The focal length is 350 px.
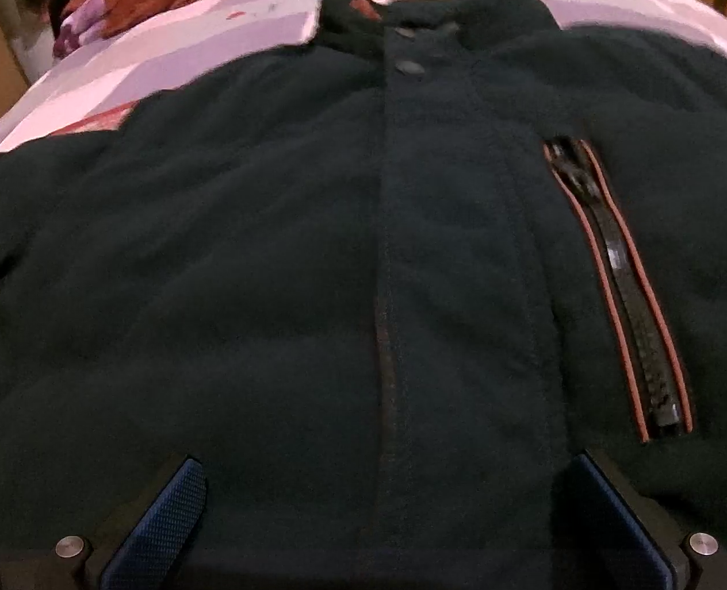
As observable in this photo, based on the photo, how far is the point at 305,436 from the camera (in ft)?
0.361

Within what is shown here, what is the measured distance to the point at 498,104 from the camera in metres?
0.185

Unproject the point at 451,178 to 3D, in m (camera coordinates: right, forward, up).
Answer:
(0.038, 0.153, 0.051)

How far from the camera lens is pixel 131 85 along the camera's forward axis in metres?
0.366

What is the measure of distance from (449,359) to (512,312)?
0.028 meters

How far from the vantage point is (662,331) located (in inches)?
4.26

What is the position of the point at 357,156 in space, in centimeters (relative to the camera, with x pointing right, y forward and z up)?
(-0.3, 16.7, 6.5)

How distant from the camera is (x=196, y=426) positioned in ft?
0.370

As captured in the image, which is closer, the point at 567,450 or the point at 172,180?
the point at 567,450

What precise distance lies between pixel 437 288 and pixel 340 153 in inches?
3.35

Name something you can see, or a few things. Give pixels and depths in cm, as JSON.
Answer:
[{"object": "red-edged chest zipper", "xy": [626, 305], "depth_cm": 11.7}, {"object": "dark green jacket", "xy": [284, 259], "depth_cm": 14.0}]

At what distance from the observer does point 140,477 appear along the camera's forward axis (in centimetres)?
10.4

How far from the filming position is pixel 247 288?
13.4cm

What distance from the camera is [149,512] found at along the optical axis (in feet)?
0.229

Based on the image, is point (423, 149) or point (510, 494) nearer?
point (510, 494)

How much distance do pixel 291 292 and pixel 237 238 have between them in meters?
0.037

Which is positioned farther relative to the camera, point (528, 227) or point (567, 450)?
point (528, 227)

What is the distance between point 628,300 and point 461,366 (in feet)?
0.243
